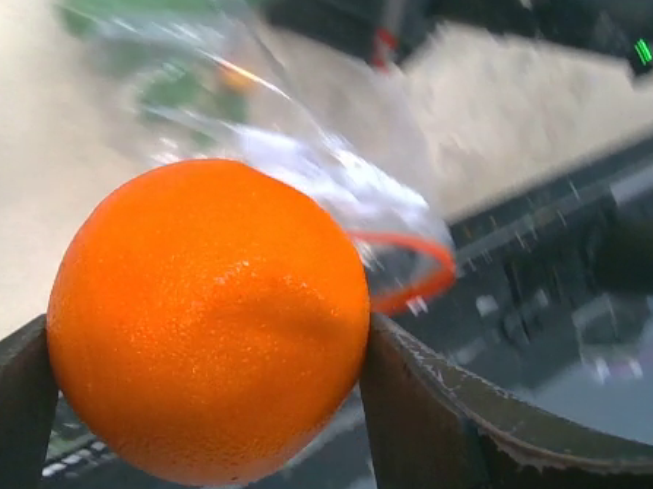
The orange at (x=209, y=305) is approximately 0.069 m in width.
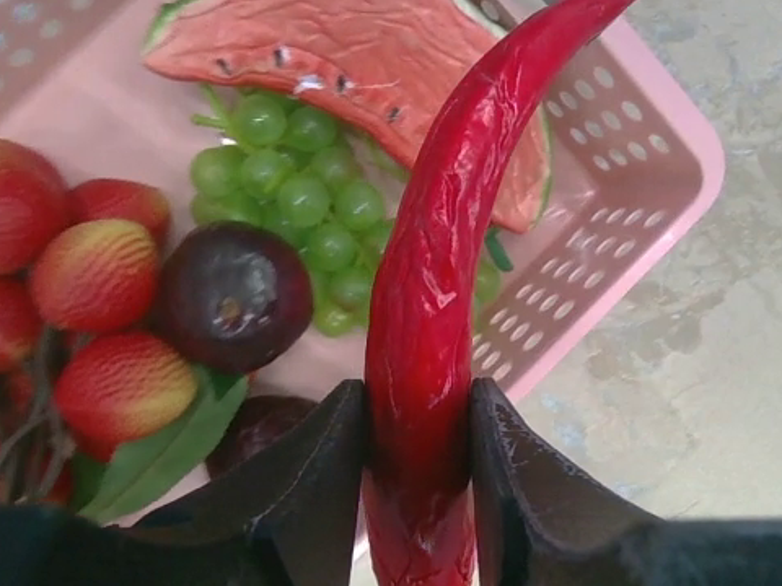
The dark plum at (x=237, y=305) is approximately 0.049 m in width.
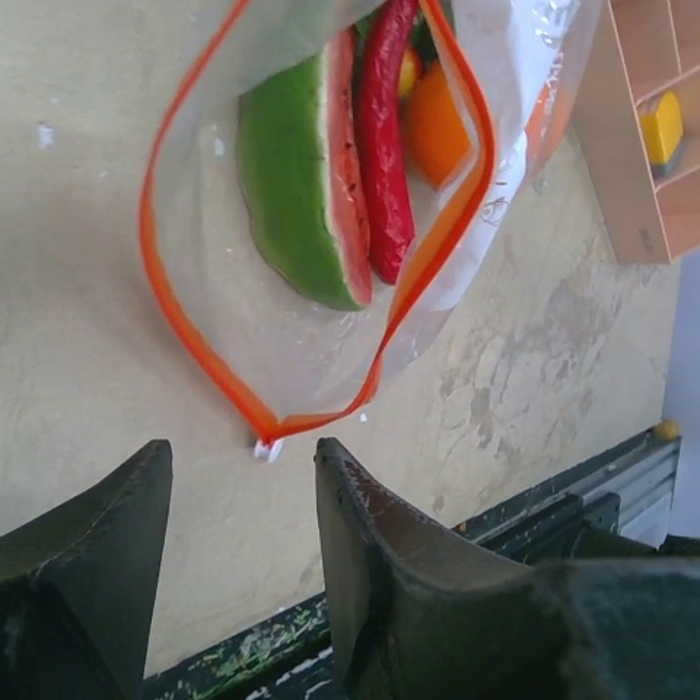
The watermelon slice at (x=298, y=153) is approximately 0.054 m in width.
